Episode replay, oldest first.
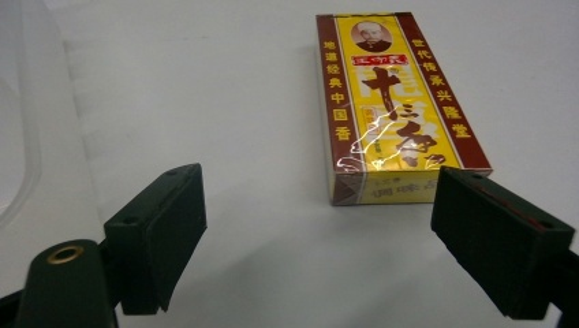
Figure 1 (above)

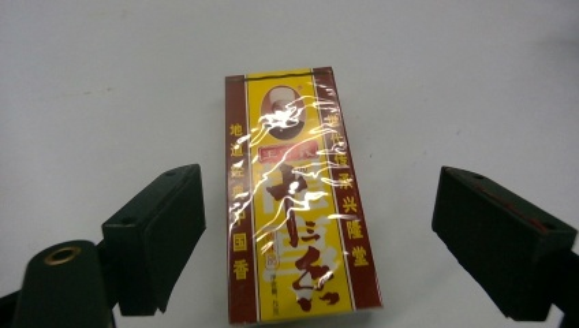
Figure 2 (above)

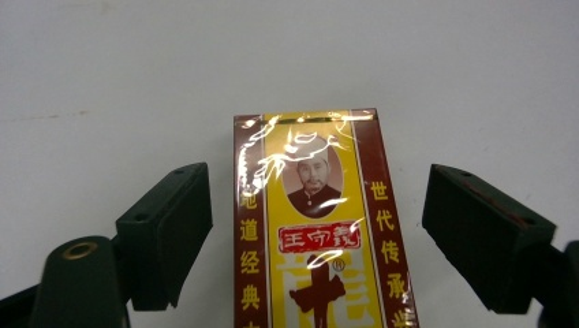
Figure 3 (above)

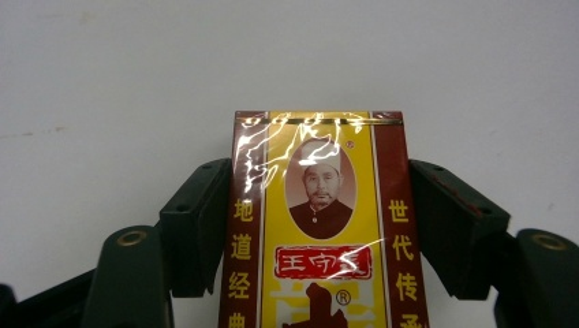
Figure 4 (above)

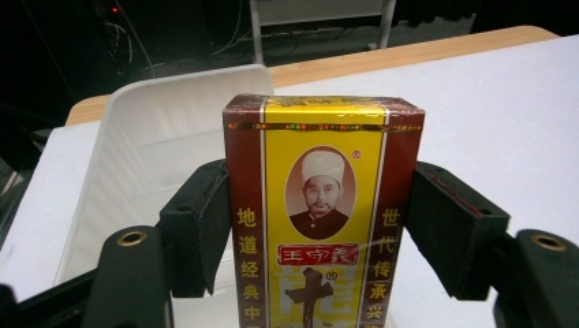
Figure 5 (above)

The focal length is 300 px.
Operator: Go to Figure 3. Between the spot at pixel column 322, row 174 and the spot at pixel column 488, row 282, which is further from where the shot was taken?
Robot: The spot at pixel column 322, row 174
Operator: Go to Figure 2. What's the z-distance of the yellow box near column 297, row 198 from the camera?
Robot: 12.8 centimeters
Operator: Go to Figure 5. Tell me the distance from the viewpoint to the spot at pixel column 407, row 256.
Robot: 22.6 centimeters
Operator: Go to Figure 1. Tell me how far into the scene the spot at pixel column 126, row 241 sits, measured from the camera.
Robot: 6.2 centimeters
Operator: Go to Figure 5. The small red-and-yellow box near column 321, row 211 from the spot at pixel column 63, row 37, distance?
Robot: 133.1 centimeters
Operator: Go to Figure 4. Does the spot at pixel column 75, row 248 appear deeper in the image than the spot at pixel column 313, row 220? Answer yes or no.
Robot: Yes
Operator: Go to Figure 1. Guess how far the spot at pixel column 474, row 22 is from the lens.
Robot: 21.2 centimeters
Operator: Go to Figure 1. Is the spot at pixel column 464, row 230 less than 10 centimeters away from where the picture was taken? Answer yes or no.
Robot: Yes
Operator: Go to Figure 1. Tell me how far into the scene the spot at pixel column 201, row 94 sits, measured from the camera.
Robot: 17.4 centimeters
